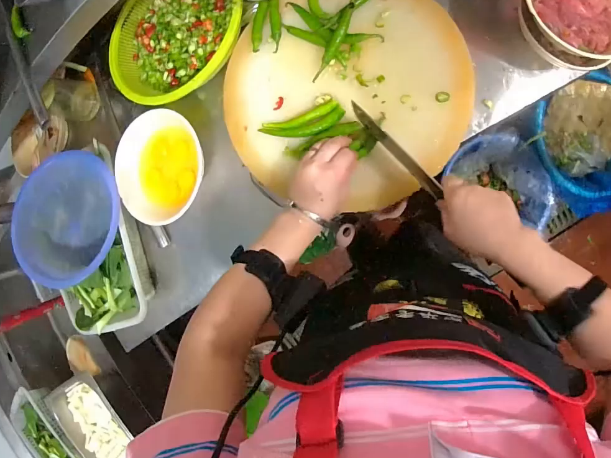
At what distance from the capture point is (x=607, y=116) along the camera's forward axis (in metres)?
0.79

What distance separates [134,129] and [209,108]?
13.1 cm

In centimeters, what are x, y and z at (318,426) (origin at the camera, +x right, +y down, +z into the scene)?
(0.3, 12.1, 21.4)

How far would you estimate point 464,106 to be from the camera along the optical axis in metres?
0.47

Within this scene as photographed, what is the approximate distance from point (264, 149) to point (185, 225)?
0.642 feet

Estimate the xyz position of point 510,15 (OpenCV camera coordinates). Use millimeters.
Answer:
(288, -327, 447)

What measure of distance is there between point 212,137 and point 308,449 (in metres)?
0.51

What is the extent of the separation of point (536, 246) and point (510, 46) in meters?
0.33

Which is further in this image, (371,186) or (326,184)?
(371,186)

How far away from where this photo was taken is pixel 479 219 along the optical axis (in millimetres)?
364

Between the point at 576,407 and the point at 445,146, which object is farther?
the point at 445,146

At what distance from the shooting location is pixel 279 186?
543 millimetres

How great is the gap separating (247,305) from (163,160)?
31.0cm

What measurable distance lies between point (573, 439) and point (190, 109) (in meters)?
0.65

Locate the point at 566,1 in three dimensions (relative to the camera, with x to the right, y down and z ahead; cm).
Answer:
(33.0, -31.8, 35.6)

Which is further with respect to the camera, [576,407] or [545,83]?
[545,83]

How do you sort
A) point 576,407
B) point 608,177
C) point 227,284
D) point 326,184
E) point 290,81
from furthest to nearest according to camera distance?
point 608,177 → point 290,81 → point 326,184 → point 227,284 → point 576,407

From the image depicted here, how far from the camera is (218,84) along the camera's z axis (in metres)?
0.58

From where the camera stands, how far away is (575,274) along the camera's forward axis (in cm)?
30.5

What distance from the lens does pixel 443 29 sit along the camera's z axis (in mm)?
464

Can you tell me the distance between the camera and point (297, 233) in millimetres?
455

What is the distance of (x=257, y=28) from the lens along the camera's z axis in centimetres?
51.6

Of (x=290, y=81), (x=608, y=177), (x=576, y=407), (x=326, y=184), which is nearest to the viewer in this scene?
(x=576, y=407)
